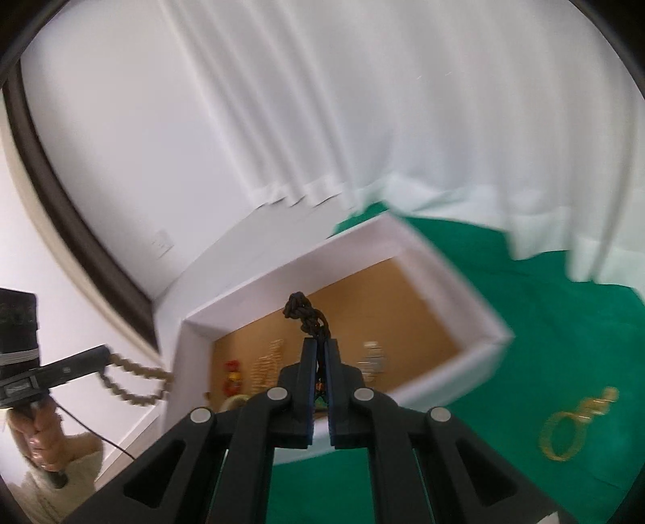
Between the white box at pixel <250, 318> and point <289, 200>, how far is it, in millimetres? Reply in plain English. Point <289, 200> and the white box at pixel <250, 318> sit about 550 millimetres from each other.
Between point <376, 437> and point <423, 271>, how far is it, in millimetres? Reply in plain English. Point <423, 271> and point <376, 437> sit about 317 millimetres from each other.
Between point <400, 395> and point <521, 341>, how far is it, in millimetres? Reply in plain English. Point <521, 341> and point <400, 395> sit about 221 millimetres from each other.
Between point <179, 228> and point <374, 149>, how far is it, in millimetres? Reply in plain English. Point <374, 149> and point <179, 228> sit about 794 millimetres from each other.
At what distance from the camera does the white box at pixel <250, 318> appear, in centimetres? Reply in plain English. Measured from the camera, the white box at pixel <250, 318> is 50.8 centimetres away.
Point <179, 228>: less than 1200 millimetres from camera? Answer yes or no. yes
